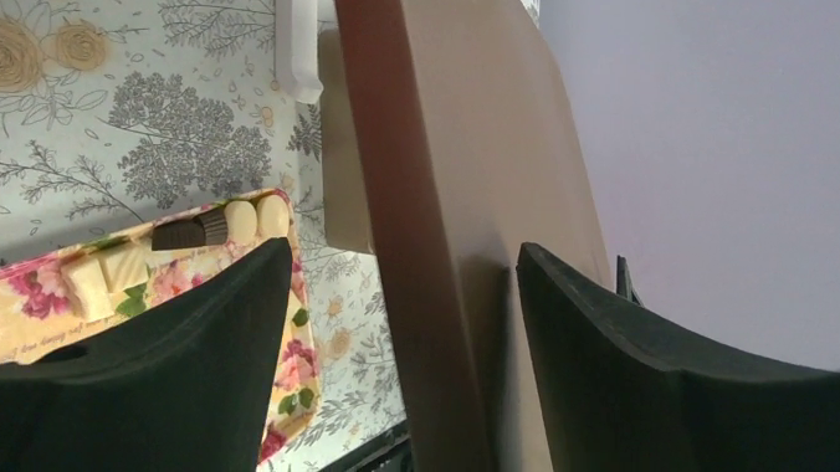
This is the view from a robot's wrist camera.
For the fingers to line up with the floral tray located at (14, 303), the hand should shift 216 mm to the left.
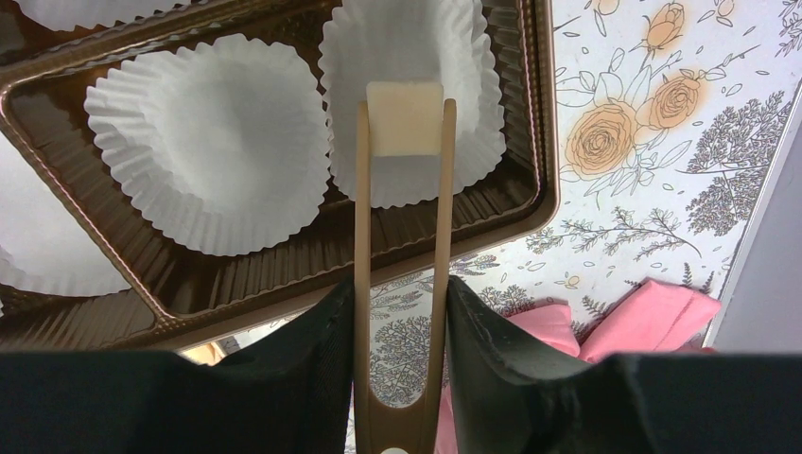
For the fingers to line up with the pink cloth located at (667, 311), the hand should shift 184 mm to the right.
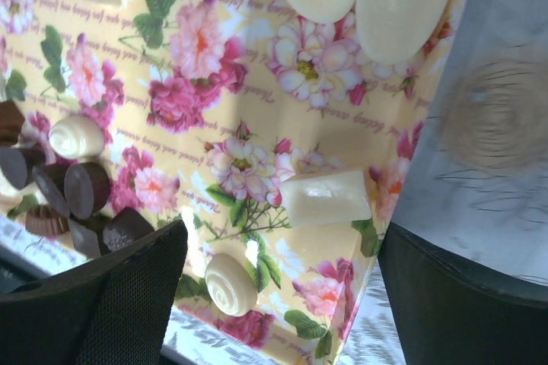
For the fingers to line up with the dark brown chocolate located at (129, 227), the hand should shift 95 mm to the left.
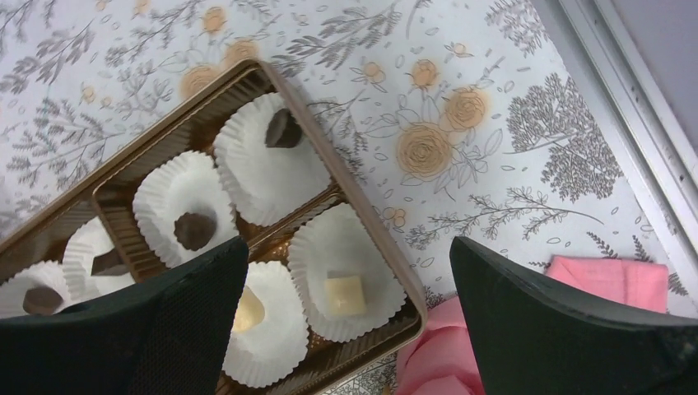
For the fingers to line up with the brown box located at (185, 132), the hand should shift 117 mm to the left.
